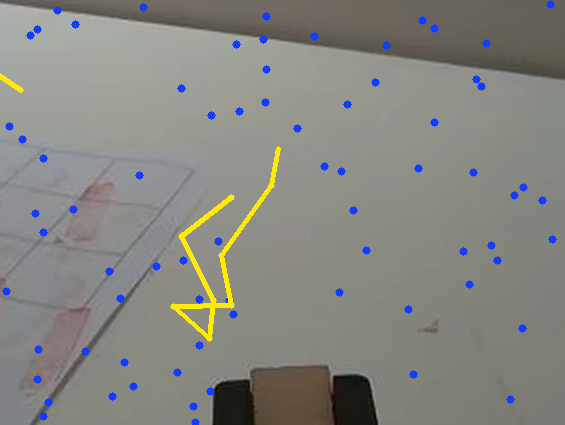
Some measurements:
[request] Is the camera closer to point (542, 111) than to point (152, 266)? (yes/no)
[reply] No.
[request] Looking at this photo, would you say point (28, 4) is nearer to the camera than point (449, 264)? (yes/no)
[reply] No.
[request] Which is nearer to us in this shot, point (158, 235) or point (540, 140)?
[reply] Point (158, 235).
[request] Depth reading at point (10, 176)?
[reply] 343 millimetres.
